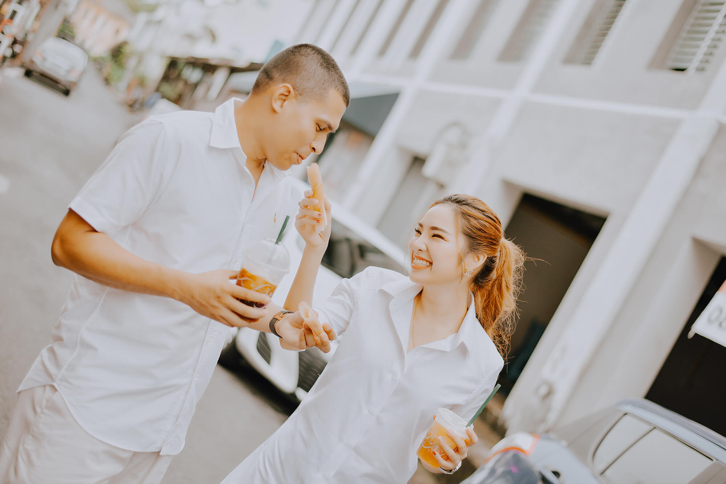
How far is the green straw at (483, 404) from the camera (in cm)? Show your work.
Edges: (499, 384), (468, 426)
Real size ~ 20.0 cm
Size in pixels = sqrt((499 - 468)**2 + (426 - 384)**2) = 52 px
Focal length ~ 550 px
Depth = focal length * real size / size in pixels = 550 * 20.0 / 52 = 211.5 cm
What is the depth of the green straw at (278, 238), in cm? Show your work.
Edges: (288, 215), (270, 260)
Real size ~ 16.3 cm
Size in pixels = sqrt((288 - 270)**2 + (260 - 215)**2) = 48 px
Depth = focal length * real size / size in pixels = 550 * 16.3 / 48 = 186.8 cm
